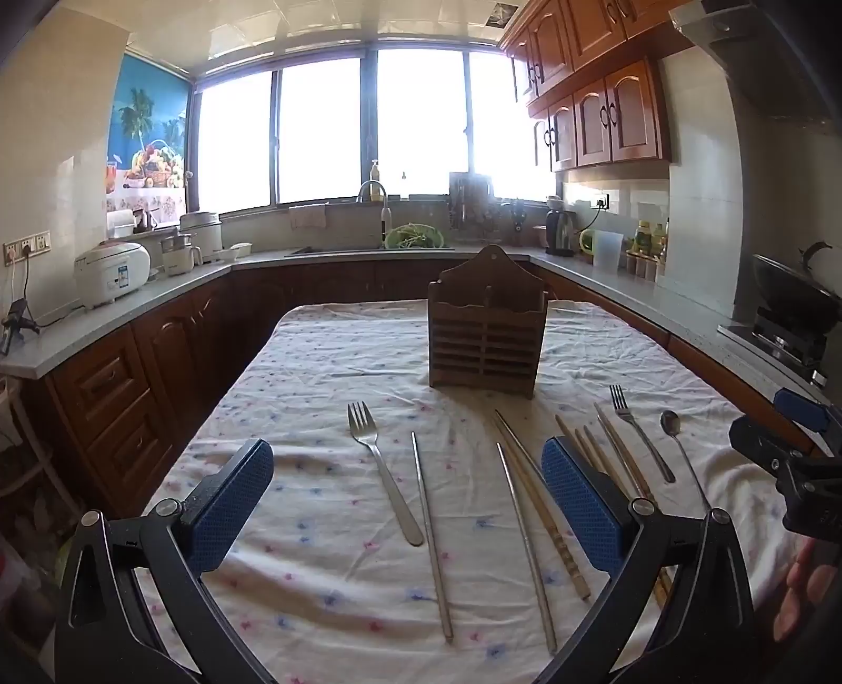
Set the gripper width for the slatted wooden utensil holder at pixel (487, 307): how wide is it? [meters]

0.144 m

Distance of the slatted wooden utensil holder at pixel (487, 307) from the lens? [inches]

14.8 in

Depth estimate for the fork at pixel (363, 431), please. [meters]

0.345 m

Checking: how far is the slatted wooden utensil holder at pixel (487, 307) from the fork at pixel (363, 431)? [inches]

7.9 in

